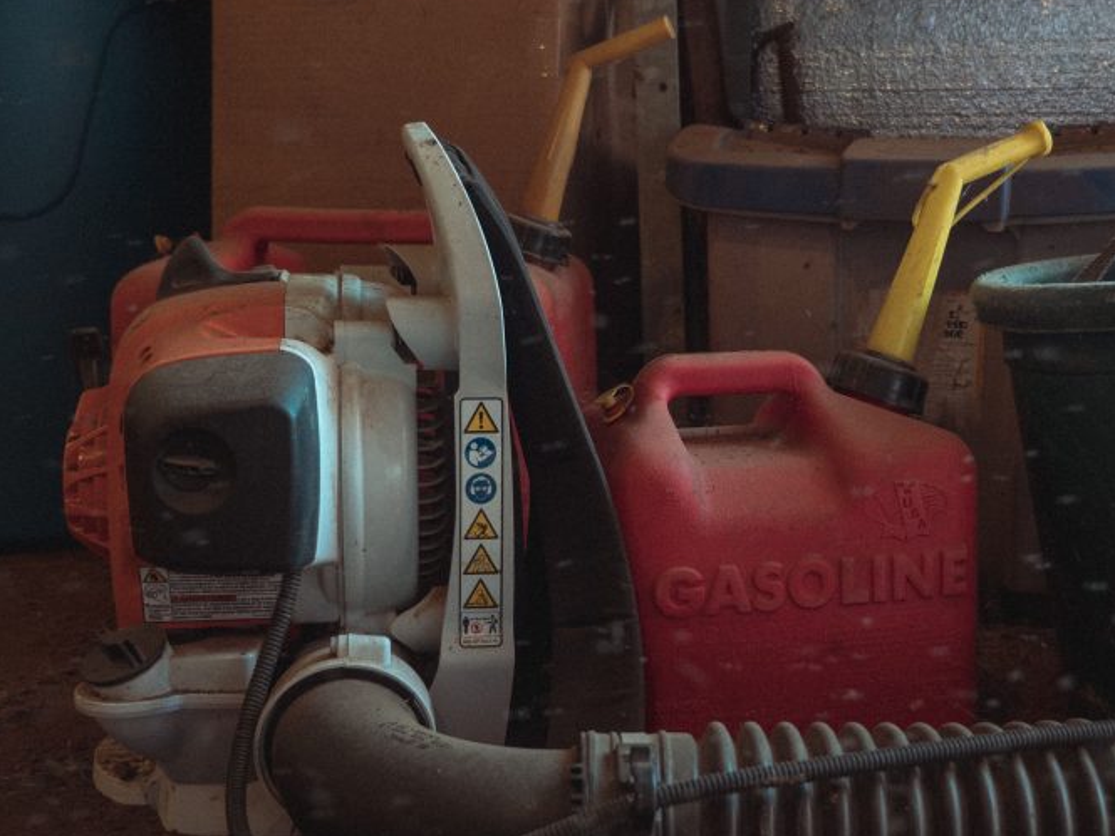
From where this photo was taken, how far away is the cardboard box at (x=393, y=47), in meters? Estimated at 2.04 metres.
Would the red gasoline can at (x=792, y=550) go between two walls 0.4 metres apart? (yes/no) yes
What's the distance from my viewpoint to the blue plastic lid at (x=914, y=161), in meters? It's about 1.82 metres away.
What's the as-the-crow-flies distance from the red gasoline can at (x=792, y=550) to the cardboard box at (x=393, y=47), in meters? 0.75 metres or so.
what is distance between the yellow spout cap at (x=936, y=232) and the blue plastic lid at (x=914, y=161)
(in meters) Approximately 0.19 metres.
How long is it, the yellow spout cap at (x=936, y=232), in meters? I make the yellow spout cap at (x=936, y=232) about 0.21 metres.
